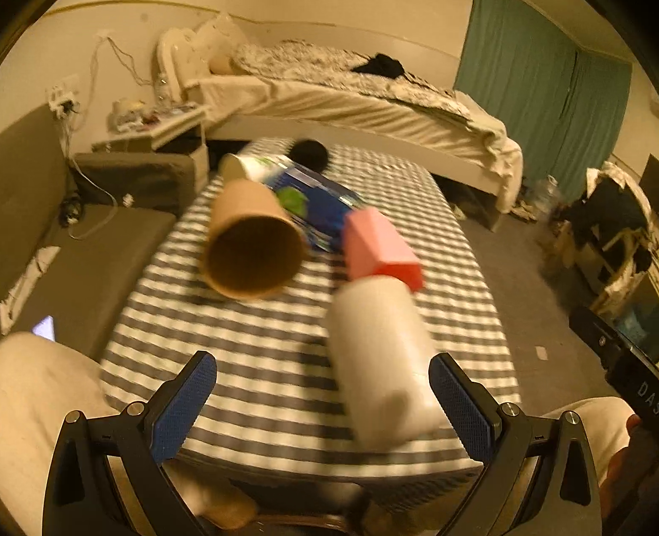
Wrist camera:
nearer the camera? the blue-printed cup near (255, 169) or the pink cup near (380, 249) the pink cup
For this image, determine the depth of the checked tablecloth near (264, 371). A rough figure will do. It's 18 centimeters away.
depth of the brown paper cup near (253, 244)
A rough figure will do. Roughly 27 centimeters from the viewpoint.
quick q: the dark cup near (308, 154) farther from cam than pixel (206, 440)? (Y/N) Y
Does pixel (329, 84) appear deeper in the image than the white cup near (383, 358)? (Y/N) Y
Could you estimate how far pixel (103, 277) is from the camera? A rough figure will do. Close to 43 centimeters.
